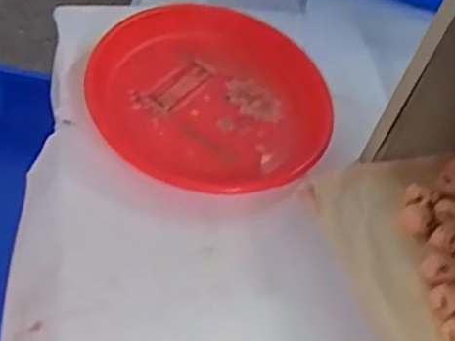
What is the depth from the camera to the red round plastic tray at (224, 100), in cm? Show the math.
Edges: (84, 95), (331, 95)
Physical span across the view ≈ 24.1 cm
Apparent span = 331 - 84 = 247 px
Focal length ≈ 580 px
Distance from the camera = focal length * physical span / apparent span = 580 * 24.1 / 247 = 56.6 cm
